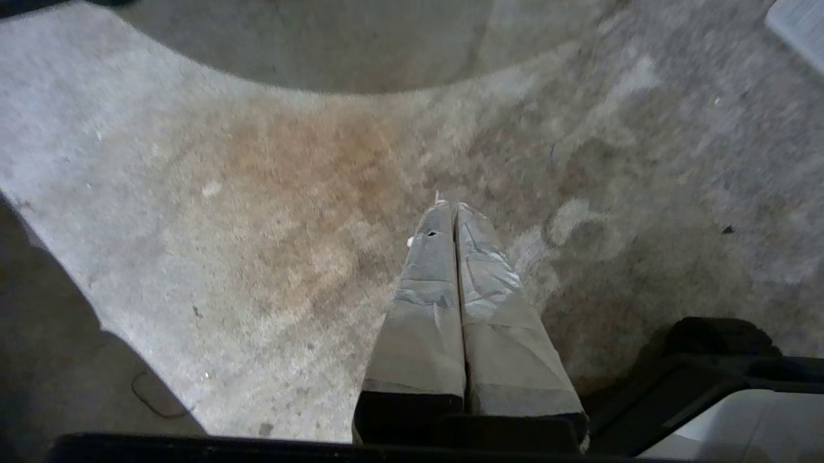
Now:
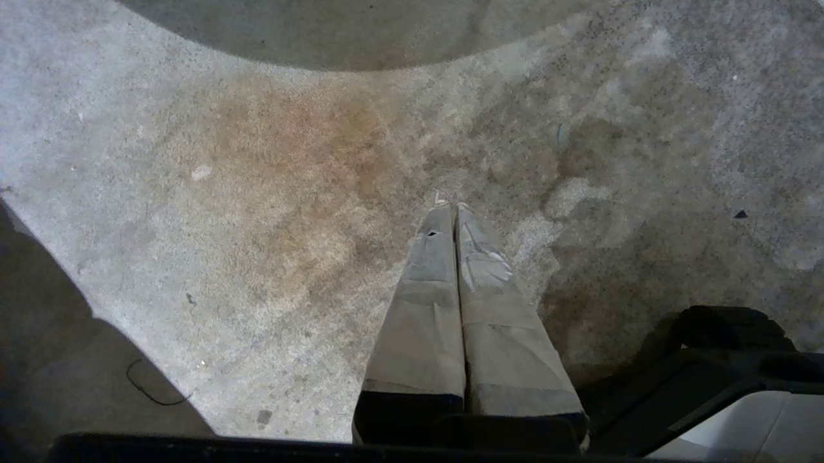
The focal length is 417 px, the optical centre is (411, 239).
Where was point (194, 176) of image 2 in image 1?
[205, 193]
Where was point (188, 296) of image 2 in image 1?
[194, 308]
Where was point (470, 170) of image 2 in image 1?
[468, 187]
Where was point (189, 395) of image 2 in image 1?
[192, 407]
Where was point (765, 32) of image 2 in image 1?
[742, 60]
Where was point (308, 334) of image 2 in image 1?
[310, 347]
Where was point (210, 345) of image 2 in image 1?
[214, 357]
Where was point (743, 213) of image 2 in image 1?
[730, 229]
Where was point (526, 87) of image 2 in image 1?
[521, 110]
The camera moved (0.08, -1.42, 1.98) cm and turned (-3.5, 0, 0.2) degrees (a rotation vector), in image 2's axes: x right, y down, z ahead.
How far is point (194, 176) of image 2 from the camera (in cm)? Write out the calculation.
In image 1: (205, 193)
Lens distortion: small
Corrected for the turn = (205, 193) rotated by (3.5, 0, -0.2) degrees = (203, 168)
Shift in x = 203 - 194 = 9 px, too small to triangulate
Estimated depth: about 53.1 cm
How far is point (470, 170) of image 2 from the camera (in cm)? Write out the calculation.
In image 1: (468, 187)
Lens distortion: small
Corrected for the turn = (468, 187) rotated by (3.5, 0, -0.2) degrees = (468, 161)
Shift in y = 161 - 170 = -9 px, too small to triangulate
Estimated depth: about 51.2 cm
